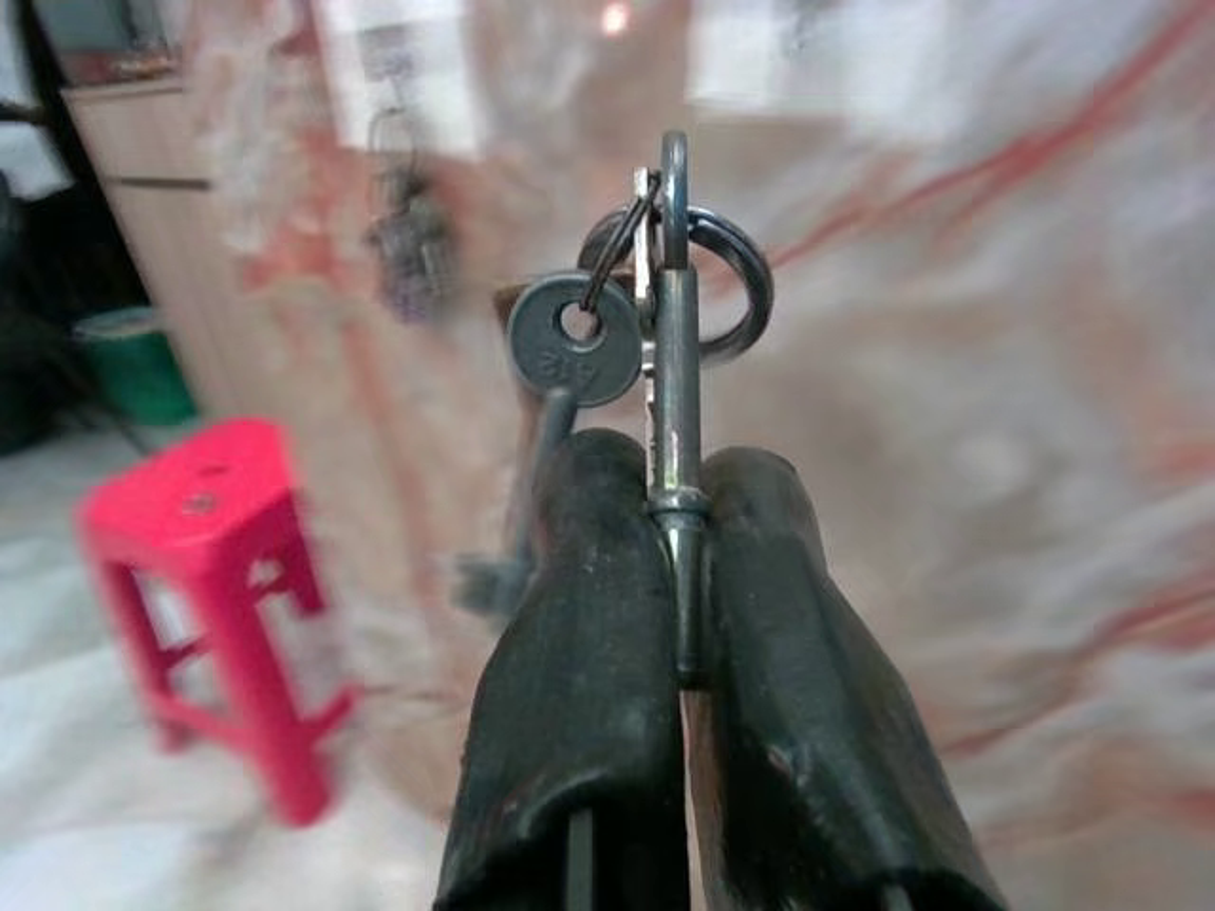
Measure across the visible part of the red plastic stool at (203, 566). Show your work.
True size ≈ 43.9 cm
Edges: (170, 448), (262, 775)
Apparent size = √((262 − 170)² + (775 − 448)²) = 340 px
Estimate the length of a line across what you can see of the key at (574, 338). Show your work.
True size ≈ 1.8 cm
Edges: (574, 272), (574, 395)
Apparent size = 395 − 272 = 123 px
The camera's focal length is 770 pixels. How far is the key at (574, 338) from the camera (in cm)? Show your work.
Depth = focal length × true size ÷ apparent size = 770 × 1.8 ÷ 123 = 11.3 cm
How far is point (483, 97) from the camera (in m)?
0.356
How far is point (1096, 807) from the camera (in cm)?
33.5
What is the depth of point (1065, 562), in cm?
29.7
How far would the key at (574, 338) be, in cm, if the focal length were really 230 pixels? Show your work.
Depth = focal length × true size ÷ apparent size = 230 × 1.8 ÷ 123 = 3.4 cm
